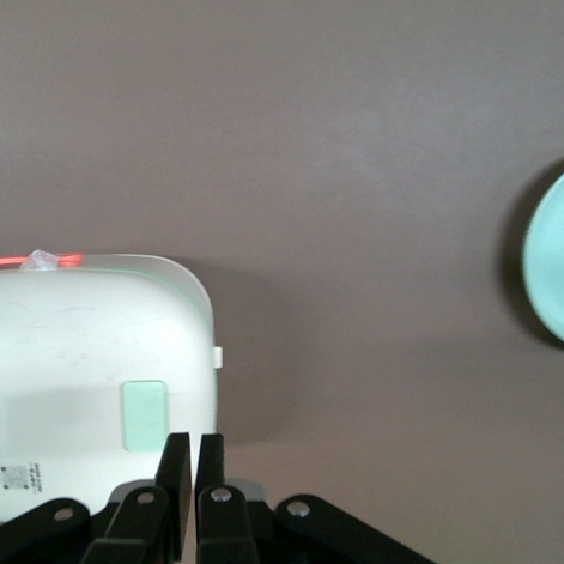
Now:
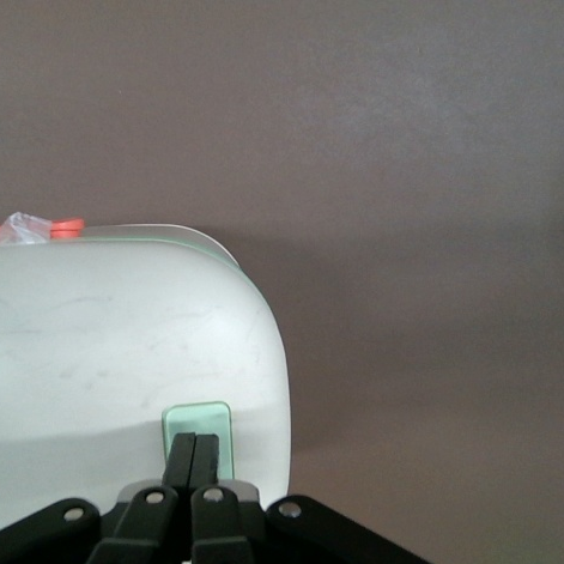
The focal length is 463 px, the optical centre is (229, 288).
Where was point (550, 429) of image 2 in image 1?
[465, 439]
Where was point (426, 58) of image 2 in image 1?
[361, 135]
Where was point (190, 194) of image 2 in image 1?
[173, 232]
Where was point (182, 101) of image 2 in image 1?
[169, 161]
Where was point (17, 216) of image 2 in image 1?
[37, 252]
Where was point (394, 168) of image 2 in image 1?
[334, 218]
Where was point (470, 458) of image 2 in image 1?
[396, 459]
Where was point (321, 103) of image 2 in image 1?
[277, 166]
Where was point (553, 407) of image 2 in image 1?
[468, 420]
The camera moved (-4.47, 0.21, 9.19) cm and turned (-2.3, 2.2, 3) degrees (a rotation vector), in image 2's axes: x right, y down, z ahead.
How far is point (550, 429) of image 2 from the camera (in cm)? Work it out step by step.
In image 1: (465, 439)
Lens distortion: small
With the camera's turn undone = (465, 439) rotated by (2.3, -2.2, -3) degrees = (447, 404)
Shift in x = 447 - 550 = -103 px
Pixels from centre = 447 - 229 = 218 px
Depth = (focal length · move right - pixels from centre · move ahead) / shift = (463 · (-4.47) - 218 · 9.19) / (-103) = (-2069.61 - 2003.42) / (-103) = -4073.03 / (-103) = 39.5 cm
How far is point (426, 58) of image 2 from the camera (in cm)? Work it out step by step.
In image 1: (361, 135)
Lens distortion: small
With the camera's turn undone = (361, 135) rotated by (2.3, -2.2, -3) degrees = (335, 109)
Shift in x = 335 - 426 = -91 px
Pixels from centre = 335 - 229 = 106 px
Depth = (focal length · move right - pixels from centre · move ahead) / shift = (463 · (-4.47) - 106 · 9.19) / (-91) = (-2069.61 - 974.14) / (-91) = -3043.75 / (-91) = 33.4 cm
